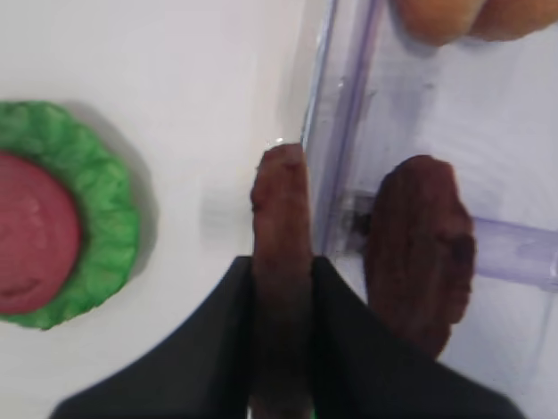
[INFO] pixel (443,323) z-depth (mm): 163
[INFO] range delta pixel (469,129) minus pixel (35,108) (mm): 39
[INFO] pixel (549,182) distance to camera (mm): 252
